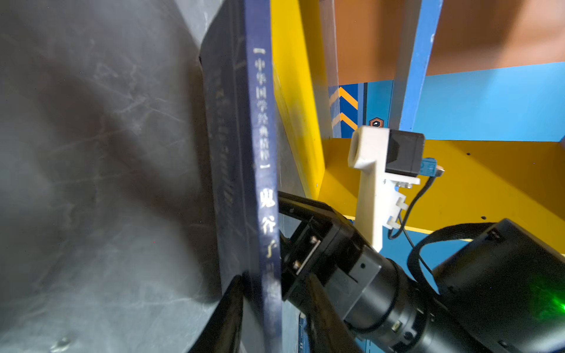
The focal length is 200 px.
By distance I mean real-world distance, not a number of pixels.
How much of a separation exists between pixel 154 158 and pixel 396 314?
18.2 cm

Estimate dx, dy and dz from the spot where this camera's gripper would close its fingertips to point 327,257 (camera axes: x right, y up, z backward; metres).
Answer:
(0.035, -0.002, -0.038)

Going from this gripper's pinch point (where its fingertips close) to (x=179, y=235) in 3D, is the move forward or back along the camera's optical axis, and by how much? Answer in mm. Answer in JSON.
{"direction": "forward", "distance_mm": 39}

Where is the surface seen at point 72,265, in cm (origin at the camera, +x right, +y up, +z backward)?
(-8.8, -3.8, -8.6)

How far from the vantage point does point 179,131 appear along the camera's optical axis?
127mm

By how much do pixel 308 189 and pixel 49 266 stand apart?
31.8 cm

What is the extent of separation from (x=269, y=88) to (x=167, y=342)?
163 mm

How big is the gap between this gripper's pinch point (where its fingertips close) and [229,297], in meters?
0.025

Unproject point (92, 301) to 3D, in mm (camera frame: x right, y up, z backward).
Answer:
(-86, -56, -93)

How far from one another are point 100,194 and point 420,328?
206 mm

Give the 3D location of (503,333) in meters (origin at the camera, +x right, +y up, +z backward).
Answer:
(0.127, -0.083, -0.110)

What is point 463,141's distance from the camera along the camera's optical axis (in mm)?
390

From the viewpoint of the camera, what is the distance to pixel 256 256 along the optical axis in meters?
0.080

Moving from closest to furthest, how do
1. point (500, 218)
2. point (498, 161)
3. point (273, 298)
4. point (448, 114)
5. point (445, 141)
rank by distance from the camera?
point (273, 298)
point (500, 218)
point (498, 161)
point (445, 141)
point (448, 114)

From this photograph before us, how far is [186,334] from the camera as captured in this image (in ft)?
0.476

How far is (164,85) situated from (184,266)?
112mm

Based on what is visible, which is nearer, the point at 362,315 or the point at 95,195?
the point at 95,195

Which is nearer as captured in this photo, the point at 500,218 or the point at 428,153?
the point at 500,218

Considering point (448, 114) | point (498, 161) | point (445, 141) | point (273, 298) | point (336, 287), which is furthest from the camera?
point (448, 114)

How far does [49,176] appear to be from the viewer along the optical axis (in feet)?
0.255

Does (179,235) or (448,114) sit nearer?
(179,235)

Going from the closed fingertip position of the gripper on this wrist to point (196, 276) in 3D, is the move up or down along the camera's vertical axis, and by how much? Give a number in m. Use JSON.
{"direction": "down", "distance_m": 0.022}

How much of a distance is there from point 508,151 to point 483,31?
25.2 cm

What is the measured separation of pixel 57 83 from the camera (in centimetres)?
7.8

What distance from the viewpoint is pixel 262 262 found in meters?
0.078

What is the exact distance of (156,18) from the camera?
0.358 feet

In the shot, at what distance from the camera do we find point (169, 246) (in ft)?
0.419
